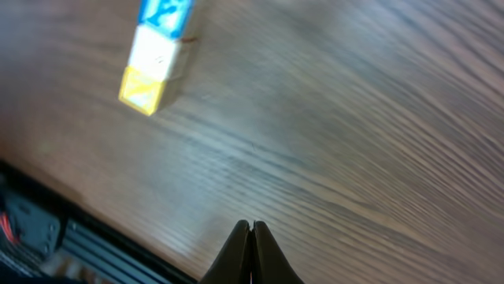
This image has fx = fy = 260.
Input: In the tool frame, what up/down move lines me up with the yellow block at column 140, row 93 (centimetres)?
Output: The gripper should go 2.3 centimetres up.
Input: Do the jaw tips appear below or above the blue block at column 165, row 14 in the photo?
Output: In the photo, the jaw tips are below the blue block at column 165, row 14.
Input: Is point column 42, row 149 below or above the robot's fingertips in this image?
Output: Point column 42, row 149 appears above the robot's fingertips in the image.
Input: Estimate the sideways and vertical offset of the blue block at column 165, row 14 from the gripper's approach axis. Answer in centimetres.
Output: Move 5.6 centimetres left and 7.7 centimetres up.
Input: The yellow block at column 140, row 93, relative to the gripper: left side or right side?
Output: Easy: left.
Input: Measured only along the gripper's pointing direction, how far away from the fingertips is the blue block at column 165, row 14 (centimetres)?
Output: About 11.3 centimetres.
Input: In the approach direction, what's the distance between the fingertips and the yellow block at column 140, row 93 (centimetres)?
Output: Around 11.9 centimetres forward.
